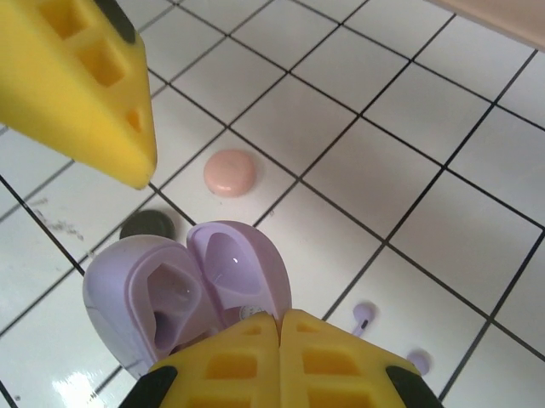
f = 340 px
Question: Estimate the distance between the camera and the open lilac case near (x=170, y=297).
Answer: I'd say 3.2 inches.

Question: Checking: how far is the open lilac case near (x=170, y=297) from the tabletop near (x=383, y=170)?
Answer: Roughly 11.3 inches.

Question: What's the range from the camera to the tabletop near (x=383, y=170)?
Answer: Its depth is about 12.9 inches.

